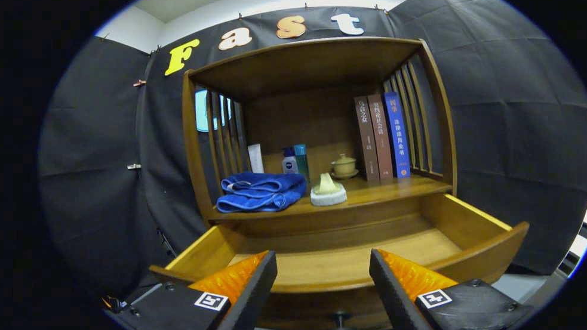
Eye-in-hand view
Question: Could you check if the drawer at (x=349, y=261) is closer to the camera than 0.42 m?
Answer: Yes

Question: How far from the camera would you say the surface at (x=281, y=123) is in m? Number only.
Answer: 0.696

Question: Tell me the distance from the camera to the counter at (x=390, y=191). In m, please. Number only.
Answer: 0.372

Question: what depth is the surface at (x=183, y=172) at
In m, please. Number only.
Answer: 1.121

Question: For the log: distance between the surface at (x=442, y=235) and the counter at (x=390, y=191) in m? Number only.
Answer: 0.169

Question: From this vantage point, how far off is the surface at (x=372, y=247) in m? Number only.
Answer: 0.343

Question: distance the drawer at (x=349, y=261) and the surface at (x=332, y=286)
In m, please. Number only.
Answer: 0.201

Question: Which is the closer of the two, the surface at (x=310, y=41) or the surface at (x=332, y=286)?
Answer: surface at (x=332, y=286)

